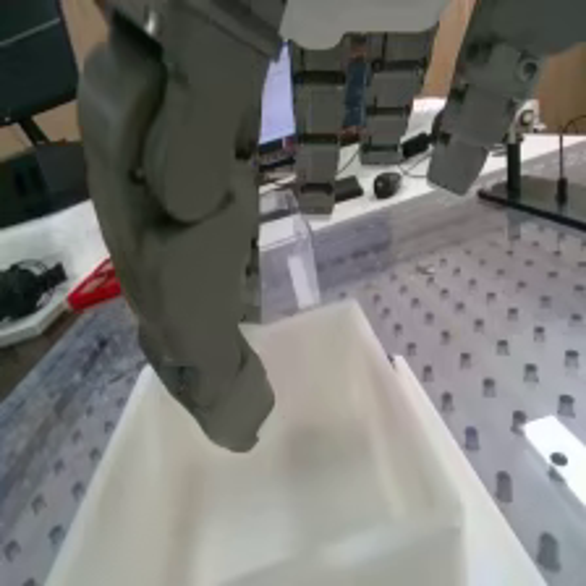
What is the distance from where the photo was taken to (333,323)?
0.565 ft

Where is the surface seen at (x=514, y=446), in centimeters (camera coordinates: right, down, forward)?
(9.9, 5.3, 16.1)

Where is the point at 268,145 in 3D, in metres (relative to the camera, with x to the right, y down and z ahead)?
(-0.086, -0.330, 1.071)

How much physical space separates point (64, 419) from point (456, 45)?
2.831 meters

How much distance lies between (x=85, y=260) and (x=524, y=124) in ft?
9.004

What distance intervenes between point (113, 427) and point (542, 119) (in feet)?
11.113

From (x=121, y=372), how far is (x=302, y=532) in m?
0.231

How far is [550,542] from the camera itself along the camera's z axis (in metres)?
0.127

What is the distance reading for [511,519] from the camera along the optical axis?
5.38 inches

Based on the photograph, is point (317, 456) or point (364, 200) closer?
point (317, 456)

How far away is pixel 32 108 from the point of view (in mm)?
1052

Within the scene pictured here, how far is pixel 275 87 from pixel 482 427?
1.018 metres

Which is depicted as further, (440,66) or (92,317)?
(440,66)

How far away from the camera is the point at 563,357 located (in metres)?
0.198

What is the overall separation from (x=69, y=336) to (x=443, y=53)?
266.3 cm

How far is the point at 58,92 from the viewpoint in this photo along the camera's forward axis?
1.031 meters

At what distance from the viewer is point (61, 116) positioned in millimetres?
2391

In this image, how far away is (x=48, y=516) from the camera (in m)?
0.200

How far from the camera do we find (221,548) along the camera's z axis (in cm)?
15.5

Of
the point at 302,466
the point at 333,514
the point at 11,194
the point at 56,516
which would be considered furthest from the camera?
the point at 11,194

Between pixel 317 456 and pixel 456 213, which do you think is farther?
pixel 456 213

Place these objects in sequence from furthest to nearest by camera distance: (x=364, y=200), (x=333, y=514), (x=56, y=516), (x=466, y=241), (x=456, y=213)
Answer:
1. (x=364, y=200)
2. (x=456, y=213)
3. (x=466, y=241)
4. (x=56, y=516)
5. (x=333, y=514)

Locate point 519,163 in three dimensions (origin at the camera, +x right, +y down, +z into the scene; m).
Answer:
(0.266, -0.115, 0.424)
